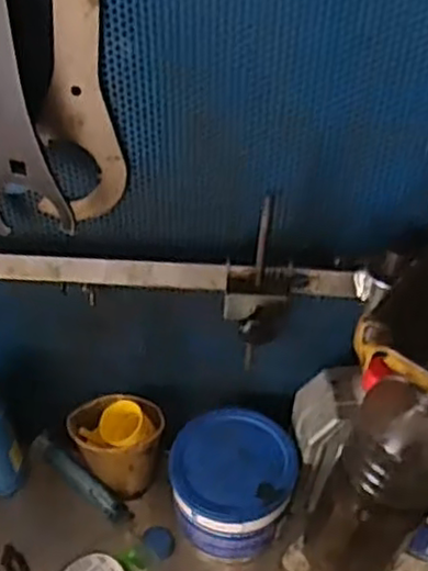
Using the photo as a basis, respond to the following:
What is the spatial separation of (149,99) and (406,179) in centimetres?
16.7

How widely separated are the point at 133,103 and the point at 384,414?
25.2cm

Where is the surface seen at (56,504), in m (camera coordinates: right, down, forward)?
(-0.149, 0.207, 0.681)

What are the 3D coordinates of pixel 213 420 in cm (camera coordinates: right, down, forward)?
(0.0, 11.5, 63.8)

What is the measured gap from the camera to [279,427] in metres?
0.631

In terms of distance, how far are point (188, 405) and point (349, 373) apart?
0.160 metres

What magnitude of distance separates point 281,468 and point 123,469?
137 mm

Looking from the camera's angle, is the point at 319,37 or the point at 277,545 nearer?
the point at 319,37

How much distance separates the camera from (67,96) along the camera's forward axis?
468 millimetres

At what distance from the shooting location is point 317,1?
0.457m

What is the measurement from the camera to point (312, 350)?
62.7 centimetres

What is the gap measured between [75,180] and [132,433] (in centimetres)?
23.2

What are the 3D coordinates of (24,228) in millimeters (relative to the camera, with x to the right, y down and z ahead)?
(-133, -39, 532)

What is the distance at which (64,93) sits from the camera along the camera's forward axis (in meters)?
0.467

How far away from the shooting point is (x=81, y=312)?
0.643m

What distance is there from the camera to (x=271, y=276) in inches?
20.77

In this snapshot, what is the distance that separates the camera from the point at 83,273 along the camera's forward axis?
0.529 meters

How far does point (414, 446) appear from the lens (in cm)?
47.7

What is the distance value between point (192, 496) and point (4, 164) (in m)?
0.296
